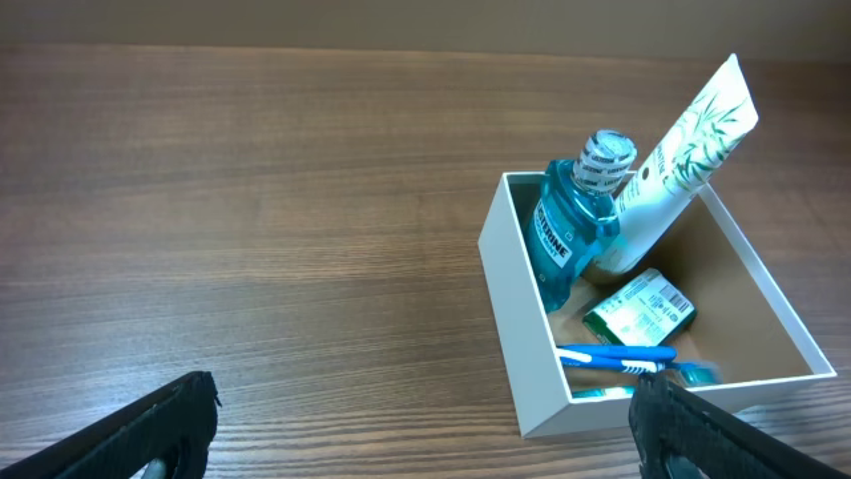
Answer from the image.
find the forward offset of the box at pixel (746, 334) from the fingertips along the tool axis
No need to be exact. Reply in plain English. 20 cm ahead.
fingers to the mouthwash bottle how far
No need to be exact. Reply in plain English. 24 cm in a straight line.
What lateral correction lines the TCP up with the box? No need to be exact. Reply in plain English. About 25 cm to the right, I think.
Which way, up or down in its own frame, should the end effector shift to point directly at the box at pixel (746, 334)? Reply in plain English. Move the gripper down.
